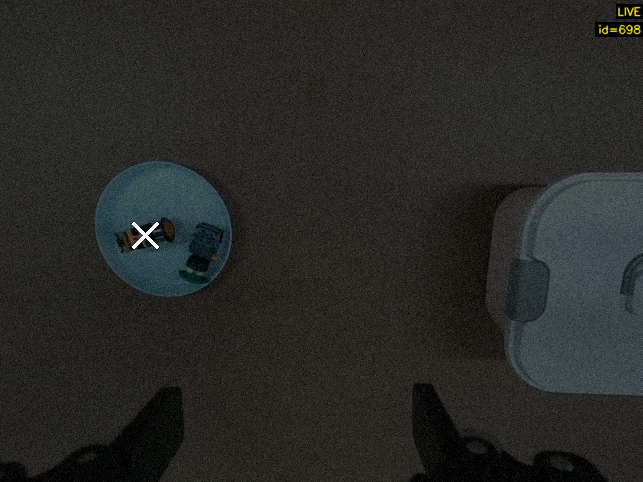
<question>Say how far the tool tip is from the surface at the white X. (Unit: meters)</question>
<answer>0.413</answer>
